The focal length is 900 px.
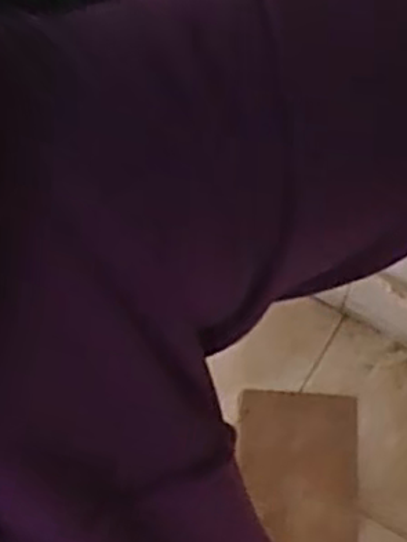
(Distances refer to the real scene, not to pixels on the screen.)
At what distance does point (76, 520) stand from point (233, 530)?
2.73 inches

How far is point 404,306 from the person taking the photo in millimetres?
1441

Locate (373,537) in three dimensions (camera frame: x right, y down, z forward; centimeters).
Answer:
(28.2, 44.1, 145.0)

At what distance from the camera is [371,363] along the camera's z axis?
5.239 feet

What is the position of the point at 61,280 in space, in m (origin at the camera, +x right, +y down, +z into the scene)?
(-0.033, 0.002, 0.211)

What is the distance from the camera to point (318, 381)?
5.313 feet

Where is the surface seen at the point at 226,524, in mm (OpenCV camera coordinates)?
(7, 78, 268)

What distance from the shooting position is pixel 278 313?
5.437 feet

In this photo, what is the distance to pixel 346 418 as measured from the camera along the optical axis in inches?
49.91

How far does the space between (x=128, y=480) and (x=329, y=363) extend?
4.626 feet

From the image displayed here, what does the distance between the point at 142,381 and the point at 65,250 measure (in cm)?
4.5

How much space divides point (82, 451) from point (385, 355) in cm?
141.5

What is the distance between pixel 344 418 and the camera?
1269 millimetres

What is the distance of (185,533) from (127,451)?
0.036m

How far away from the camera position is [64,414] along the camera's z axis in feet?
0.704

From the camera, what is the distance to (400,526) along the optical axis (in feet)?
4.778

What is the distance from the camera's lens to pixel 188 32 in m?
0.237

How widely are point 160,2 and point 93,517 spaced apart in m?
0.133
